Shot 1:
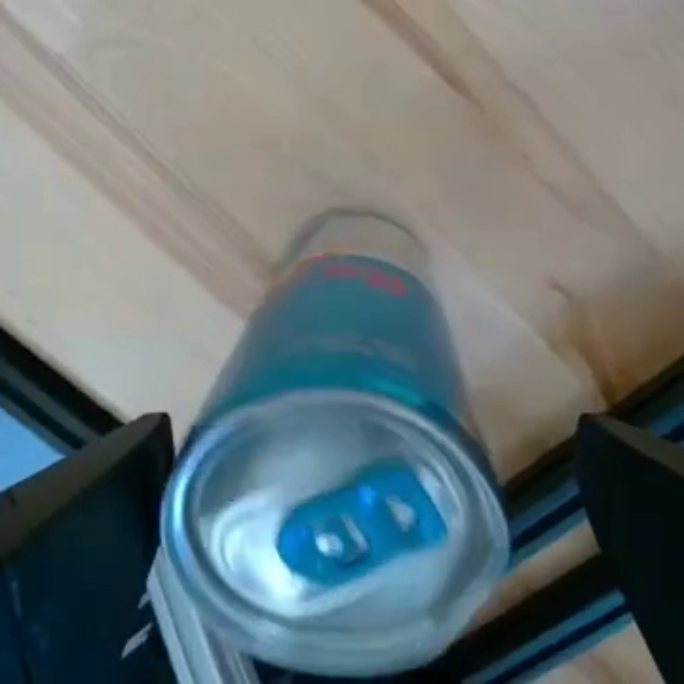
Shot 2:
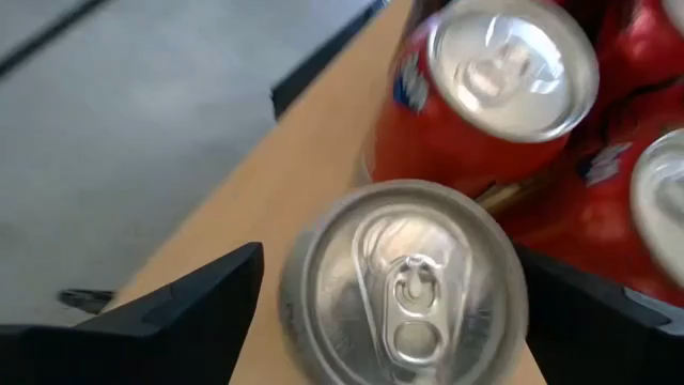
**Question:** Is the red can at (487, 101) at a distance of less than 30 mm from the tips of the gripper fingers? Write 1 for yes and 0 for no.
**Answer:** 0

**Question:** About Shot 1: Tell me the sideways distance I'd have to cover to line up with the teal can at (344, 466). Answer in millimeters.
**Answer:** It comes to 7 mm left.

